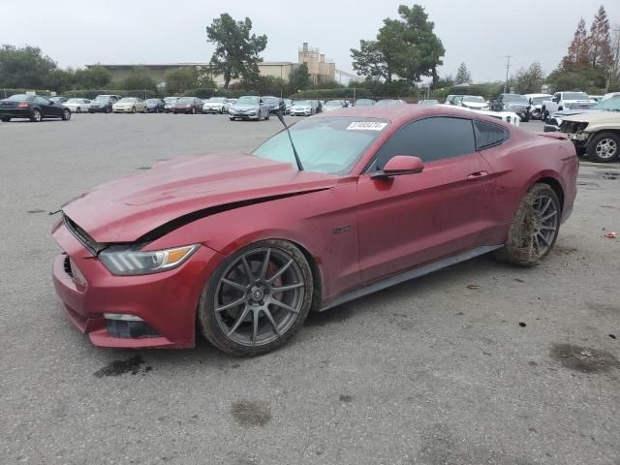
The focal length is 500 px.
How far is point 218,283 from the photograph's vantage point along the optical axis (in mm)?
2846

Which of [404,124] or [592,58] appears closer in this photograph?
[404,124]

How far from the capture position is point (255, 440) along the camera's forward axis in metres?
2.36

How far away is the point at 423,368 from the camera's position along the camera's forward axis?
2955 mm

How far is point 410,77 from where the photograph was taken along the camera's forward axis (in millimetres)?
70938

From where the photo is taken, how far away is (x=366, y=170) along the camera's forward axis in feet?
11.5

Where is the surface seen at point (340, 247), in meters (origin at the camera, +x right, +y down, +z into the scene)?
(0.20, 0.10, 3.30)

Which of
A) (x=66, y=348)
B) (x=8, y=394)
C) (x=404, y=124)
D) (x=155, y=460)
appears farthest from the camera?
(x=404, y=124)

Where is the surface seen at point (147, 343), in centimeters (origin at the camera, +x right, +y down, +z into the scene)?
(-91, 62, 278)

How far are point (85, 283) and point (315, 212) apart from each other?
140 centimetres

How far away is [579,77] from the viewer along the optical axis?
61.0m

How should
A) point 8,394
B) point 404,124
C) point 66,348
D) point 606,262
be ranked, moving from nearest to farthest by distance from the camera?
1. point 8,394
2. point 66,348
3. point 404,124
4. point 606,262

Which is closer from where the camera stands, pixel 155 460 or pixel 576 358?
pixel 155 460

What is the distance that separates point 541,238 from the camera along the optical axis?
476 centimetres

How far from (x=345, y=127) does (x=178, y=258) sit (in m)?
1.89

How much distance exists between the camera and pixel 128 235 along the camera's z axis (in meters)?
2.75

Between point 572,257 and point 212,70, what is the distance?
258 feet

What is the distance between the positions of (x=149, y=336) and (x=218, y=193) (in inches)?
36.3

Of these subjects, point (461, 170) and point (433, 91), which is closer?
point (461, 170)

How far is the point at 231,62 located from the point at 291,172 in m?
78.5

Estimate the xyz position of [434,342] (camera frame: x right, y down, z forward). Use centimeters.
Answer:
(82, 72, 327)

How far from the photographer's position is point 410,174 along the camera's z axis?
3652 mm

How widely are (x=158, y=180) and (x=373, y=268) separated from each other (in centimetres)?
164
